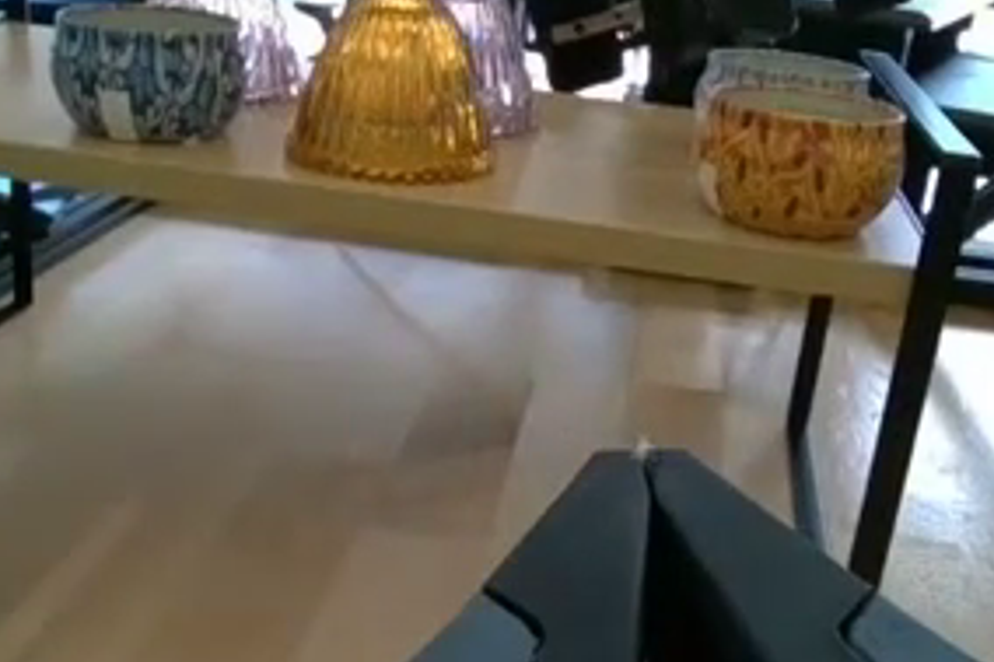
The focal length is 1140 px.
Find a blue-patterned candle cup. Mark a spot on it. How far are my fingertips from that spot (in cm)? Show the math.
Where the fingertips would meet: pixel (633, 500), depth ≈ 11.0 cm
Blue-patterned candle cup: pixel (148, 61), depth ≈ 35.0 cm
Ahead = object depth − fingertip depth = 35.0 − 11.0 = 24.0 cm
Right of the fingertips ≈ -12.8 cm
Down from the fingertips ≈ -9.4 cm
Straight-line distance = √(ahead² + right² + down²) = √(24.0² + (-12.8)² + (-9.4)²) = 28.8 cm
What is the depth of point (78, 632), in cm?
35.4
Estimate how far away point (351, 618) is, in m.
0.377
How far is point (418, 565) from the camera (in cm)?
40.9
